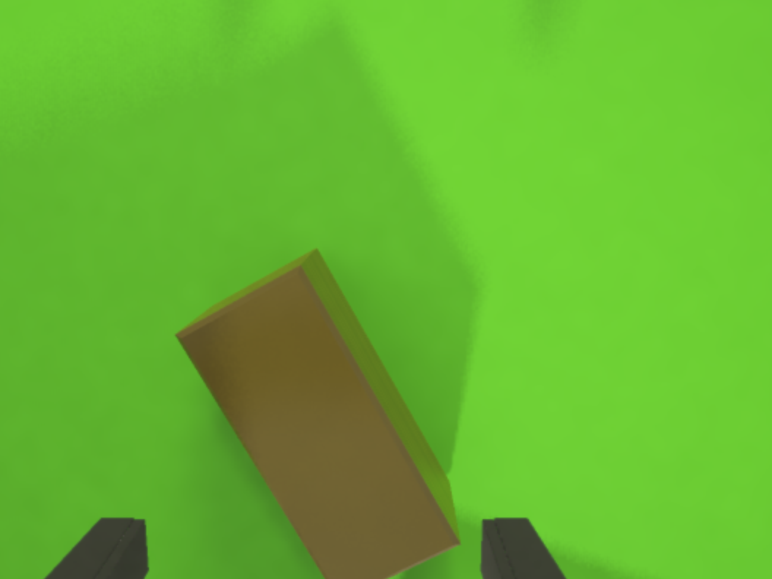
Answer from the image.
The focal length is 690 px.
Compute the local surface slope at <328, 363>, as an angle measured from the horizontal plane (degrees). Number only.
0
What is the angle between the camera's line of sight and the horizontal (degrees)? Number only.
80
